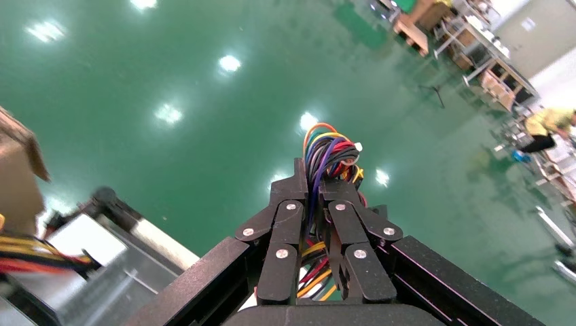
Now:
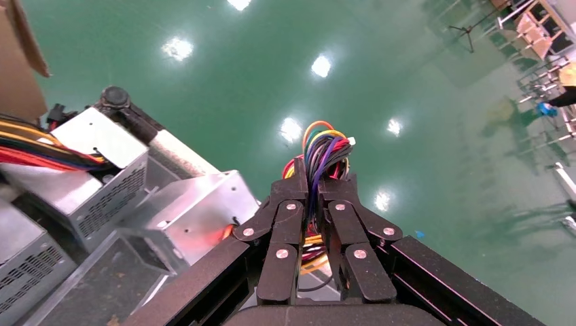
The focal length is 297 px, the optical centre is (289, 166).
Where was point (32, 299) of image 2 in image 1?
out of view
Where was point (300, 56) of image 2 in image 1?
[283, 121]
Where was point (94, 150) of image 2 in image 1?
[82, 251]
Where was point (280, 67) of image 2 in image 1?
[264, 132]
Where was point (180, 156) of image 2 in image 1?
[156, 241]
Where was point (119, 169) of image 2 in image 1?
[103, 266]
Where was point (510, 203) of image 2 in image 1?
[500, 250]
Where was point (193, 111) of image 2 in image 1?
[181, 178]
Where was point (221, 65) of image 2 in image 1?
[208, 133]
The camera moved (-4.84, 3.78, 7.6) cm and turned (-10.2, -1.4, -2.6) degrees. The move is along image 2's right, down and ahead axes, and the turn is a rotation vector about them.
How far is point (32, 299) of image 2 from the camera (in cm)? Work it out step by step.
Same point in image 1: out of view, so can't triangulate
Depth: about 29.5 cm
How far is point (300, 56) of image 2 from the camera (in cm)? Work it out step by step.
Same point in image 1: (283, 121)
Lens distortion: small
Corrected for the turn = (283, 121) rotated by (10.2, 1.4, 2.6) degrees = (294, 65)
Disparity in y = 65 - 56 = 9 px, too small to triangulate
Depth: about 220.0 cm
